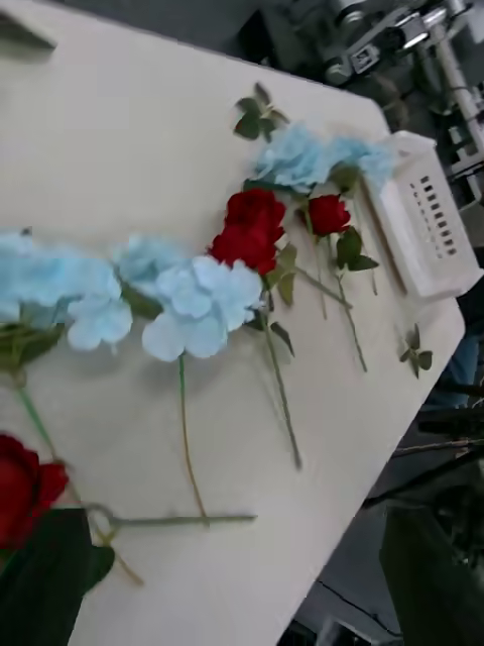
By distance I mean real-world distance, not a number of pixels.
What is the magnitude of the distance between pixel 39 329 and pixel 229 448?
24.0cm

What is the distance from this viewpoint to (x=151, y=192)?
1.499ft

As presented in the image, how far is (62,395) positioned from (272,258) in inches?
10.77

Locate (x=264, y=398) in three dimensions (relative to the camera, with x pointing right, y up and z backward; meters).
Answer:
(0.031, -0.094, -0.497)

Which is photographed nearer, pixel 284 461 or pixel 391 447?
pixel 284 461

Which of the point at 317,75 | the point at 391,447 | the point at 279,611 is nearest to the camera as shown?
the point at 279,611

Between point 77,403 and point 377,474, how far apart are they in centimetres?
49.7

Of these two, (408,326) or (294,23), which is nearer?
(408,326)

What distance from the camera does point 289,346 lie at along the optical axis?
0.519m

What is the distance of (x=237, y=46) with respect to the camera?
218.2cm

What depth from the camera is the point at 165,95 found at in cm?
51.7

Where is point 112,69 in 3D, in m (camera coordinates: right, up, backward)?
(-0.151, 0.301, -0.463)

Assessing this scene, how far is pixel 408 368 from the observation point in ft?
2.672

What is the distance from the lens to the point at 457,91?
2528 mm

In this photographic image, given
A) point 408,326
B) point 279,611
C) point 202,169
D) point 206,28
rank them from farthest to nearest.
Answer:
point 206,28 > point 408,326 > point 202,169 > point 279,611

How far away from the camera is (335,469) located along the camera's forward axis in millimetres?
559

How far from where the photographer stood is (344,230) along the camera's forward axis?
27.06 inches

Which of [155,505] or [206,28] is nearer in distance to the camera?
[155,505]

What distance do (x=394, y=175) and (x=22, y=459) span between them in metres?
1.084

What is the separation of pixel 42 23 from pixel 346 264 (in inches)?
20.79

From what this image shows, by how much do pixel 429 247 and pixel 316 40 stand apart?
1730 millimetres

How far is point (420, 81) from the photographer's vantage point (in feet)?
10.737

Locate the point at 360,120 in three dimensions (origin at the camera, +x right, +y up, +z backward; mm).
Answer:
(308, 518, -1001)
